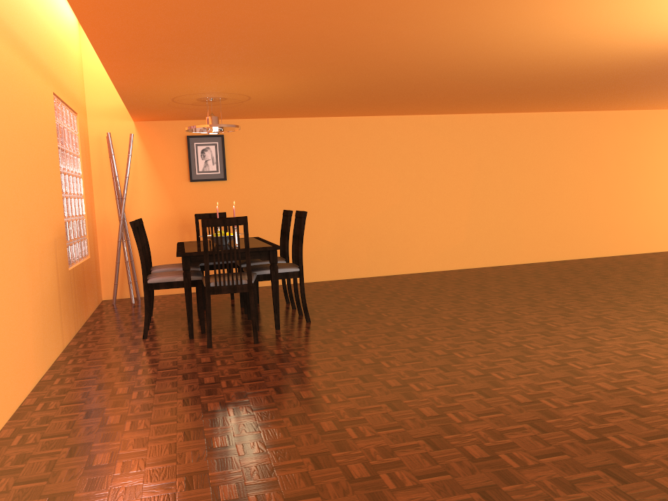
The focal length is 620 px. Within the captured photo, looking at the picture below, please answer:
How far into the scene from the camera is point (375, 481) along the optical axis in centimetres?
195

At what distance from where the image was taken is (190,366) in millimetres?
3437

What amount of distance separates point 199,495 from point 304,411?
756 millimetres

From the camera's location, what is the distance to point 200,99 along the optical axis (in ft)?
16.1

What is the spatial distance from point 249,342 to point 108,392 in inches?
42.0

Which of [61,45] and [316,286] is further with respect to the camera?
[316,286]

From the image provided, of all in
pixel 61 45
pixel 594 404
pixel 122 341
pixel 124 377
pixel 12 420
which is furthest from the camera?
pixel 61 45

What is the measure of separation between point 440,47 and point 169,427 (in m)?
2.50

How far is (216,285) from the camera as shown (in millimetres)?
3854

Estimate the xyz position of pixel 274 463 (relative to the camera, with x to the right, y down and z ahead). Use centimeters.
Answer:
(-20, 73, 212)

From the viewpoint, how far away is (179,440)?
7.77ft

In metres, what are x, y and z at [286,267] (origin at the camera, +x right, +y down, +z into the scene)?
(-0.34, 0.12, 4.40)

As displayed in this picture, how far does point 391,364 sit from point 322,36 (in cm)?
174

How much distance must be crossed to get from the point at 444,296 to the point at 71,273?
294 centimetres

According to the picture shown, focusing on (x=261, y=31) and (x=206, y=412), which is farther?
(x=261, y=31)

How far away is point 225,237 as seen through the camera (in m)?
3.81

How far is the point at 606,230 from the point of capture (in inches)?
290

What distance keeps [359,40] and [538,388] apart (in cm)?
198

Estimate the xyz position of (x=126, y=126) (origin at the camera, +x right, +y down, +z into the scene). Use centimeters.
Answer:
(-200, -120, 599)

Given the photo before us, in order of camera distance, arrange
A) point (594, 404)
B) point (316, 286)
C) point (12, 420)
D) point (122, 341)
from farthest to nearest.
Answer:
point (316, 286), point (122, 341), point (12, 420), point (594, 404)

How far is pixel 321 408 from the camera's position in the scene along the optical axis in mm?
2645

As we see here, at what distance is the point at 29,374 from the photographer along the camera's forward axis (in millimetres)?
3118

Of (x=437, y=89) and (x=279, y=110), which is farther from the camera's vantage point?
(x=279, y=110)
